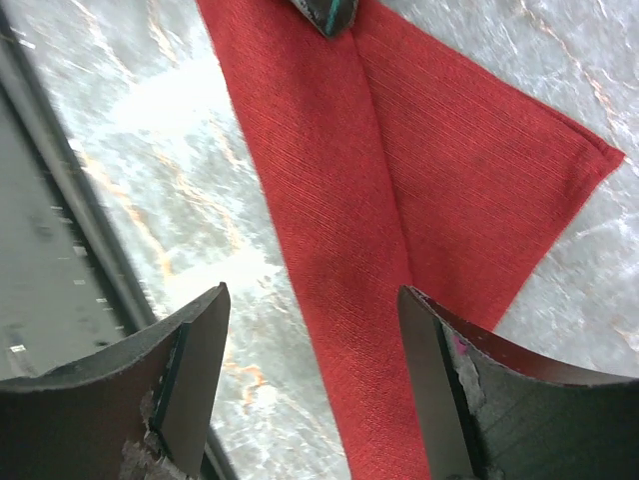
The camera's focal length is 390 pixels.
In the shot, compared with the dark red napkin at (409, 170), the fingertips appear lower.
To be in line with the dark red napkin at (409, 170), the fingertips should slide 4.7 centimetres right.
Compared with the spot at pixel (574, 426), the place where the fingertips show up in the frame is higher.
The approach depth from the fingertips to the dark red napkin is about 6.7 centimetres.
